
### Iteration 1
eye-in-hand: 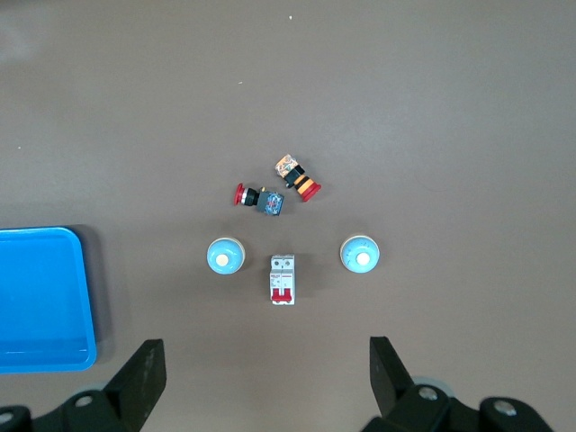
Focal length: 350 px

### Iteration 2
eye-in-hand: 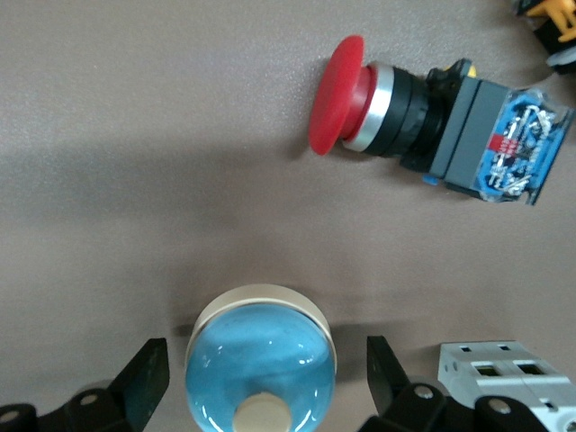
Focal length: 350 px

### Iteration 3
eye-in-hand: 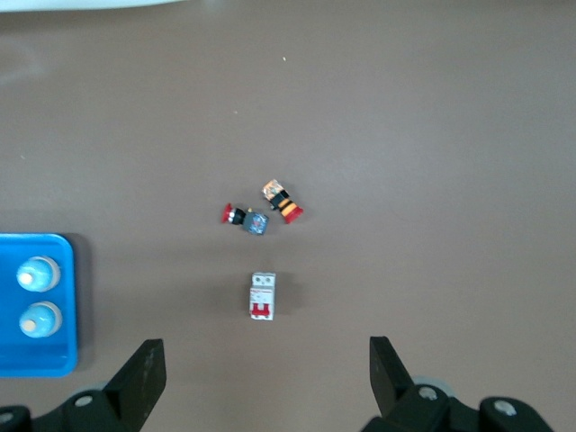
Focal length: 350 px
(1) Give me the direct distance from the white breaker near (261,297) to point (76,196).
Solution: roughly 39.4 cm
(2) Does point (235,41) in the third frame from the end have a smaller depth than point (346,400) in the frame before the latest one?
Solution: no
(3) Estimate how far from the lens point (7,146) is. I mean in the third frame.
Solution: roughly 64.1 cm
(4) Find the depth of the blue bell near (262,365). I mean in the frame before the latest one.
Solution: roughly 12.0 cm
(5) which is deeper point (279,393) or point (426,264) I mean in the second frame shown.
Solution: point (426,264)
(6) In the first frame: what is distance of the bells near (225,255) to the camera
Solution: roughly 56.5 cm
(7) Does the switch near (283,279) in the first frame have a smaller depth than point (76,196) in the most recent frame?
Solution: yes
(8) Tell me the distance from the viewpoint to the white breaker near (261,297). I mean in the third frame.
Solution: roughly 57.5 cm
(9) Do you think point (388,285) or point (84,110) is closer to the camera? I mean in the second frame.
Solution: point (84,110)
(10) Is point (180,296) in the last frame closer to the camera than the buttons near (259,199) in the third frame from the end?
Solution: no
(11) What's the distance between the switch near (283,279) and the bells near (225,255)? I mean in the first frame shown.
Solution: roughly 10.3 cm
